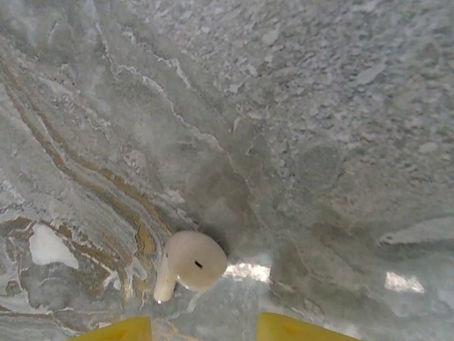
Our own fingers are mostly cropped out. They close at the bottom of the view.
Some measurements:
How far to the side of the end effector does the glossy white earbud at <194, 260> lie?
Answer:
0.1 in left.
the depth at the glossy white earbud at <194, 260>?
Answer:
3.9 in.
